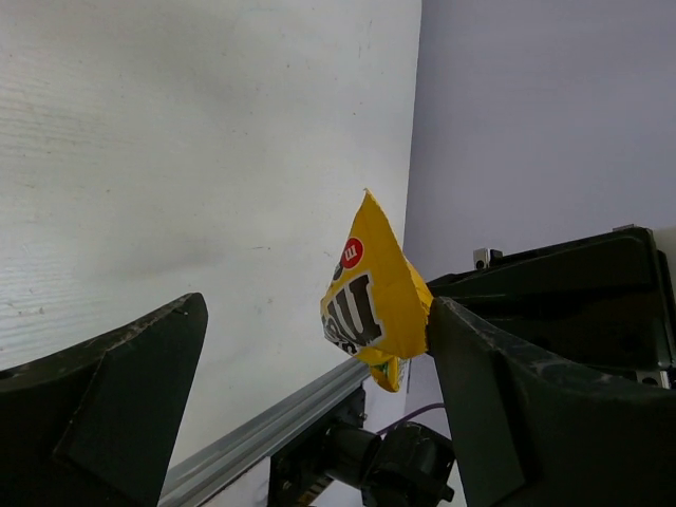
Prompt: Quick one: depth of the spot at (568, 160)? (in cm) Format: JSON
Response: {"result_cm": 58.4}

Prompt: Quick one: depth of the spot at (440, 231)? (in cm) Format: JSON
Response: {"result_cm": 67.9}

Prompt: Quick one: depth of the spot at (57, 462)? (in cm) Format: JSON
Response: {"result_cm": 7.1}

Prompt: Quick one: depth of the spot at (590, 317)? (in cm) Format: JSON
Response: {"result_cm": 17.8}

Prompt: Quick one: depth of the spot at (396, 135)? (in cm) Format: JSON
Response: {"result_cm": 58.0}

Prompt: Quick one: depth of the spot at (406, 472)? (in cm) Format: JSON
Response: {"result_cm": 40.5}

